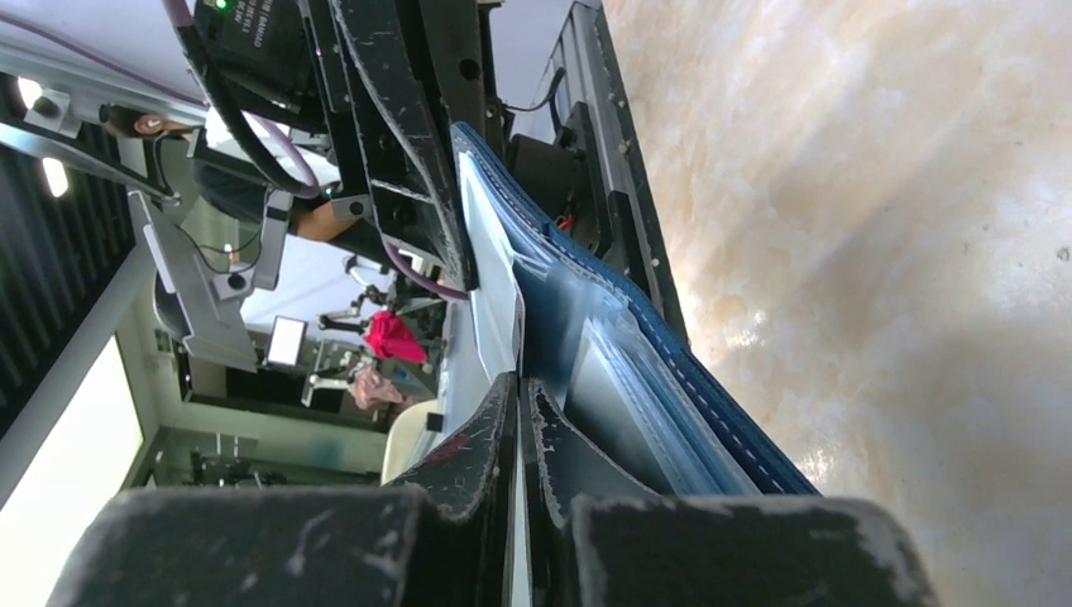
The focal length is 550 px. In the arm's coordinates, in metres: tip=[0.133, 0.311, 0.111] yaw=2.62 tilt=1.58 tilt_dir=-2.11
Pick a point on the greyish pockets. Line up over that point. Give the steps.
Greyish pockets: pixel (620, 380)
Where the gripper would land: (817, 450)
Gap right in the image ≈ 0.044 m (as if seen from straight overhead; perspective puts the point's pixel left of the landing spot)
Gap up in the image ≈ -0.026 m (as if seen from straight overhead; perspective puts the point's pixel above the landing spot)
Image right, in the arm's axes = (cos(yaw), sin(yaw)) = (cos(2.62), sin(2.62)) = (-0.867, 0.498)
Image up, in the arm's axes = (-sin(yaw), cos(yaw)) = (-0.498, -0.867)
Move = gap right × image right + gap up × image up = 0.044 × (-0.867, 0.498) + (-0.026) × (-0.498, -0.867) = (-0.025, 0.044) m
New position = tip + move = (0.133, 0.311) + (-0.025, 0.044) = (0.108, 0.355) m
Distance to move = √((-0.025)² + 0.044²) = 0.051 m
Already lined up (within 0.02 m)? 0.051 ≥ 0.02, so no
